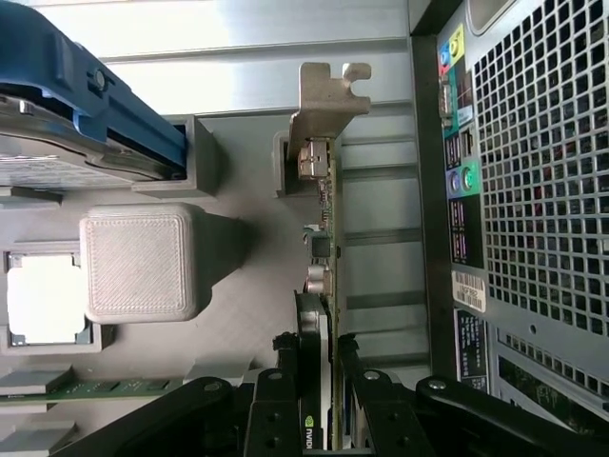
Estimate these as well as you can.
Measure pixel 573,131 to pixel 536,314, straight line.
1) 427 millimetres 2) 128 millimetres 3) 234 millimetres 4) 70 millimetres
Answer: 4
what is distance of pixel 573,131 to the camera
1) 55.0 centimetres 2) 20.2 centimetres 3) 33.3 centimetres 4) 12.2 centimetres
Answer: 4
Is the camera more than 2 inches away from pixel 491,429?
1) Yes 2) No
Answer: 1
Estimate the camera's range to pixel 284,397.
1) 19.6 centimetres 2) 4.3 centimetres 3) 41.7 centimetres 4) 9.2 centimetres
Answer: 4
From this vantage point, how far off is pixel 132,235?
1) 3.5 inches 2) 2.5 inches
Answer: 1
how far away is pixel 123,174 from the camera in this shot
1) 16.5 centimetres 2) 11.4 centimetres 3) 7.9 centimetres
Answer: 1
